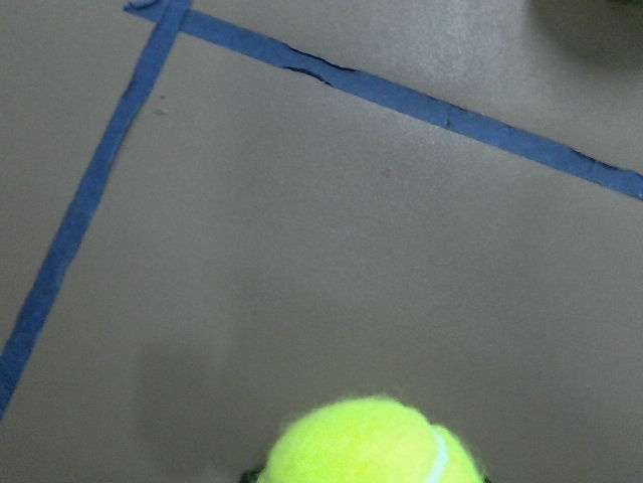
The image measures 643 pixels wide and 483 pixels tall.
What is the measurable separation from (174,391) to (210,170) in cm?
8.1

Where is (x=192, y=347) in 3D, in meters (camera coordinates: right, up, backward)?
(-0.046, -0.038, -0.165)

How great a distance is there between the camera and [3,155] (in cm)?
17.3

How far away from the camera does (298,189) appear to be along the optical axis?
0.569 feet

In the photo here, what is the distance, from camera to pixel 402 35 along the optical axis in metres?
0.182

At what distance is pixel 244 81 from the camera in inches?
7.03

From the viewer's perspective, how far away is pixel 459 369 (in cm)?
16.6

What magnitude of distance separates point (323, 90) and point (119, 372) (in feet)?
0.419

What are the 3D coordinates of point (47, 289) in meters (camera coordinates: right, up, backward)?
(-0.099, -0.018, -0.167)

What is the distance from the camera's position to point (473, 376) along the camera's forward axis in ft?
0.543

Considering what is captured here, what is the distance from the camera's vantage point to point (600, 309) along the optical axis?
16.9 cm

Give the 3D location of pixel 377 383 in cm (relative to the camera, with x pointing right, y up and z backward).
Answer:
(1.9, -5.1, -16.5)

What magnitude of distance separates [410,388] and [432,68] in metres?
0.121

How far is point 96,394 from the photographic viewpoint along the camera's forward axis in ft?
0.535

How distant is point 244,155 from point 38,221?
0.079 metres

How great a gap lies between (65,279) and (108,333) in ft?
0.083

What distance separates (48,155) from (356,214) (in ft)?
0.384

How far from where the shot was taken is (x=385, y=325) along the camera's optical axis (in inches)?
6.59
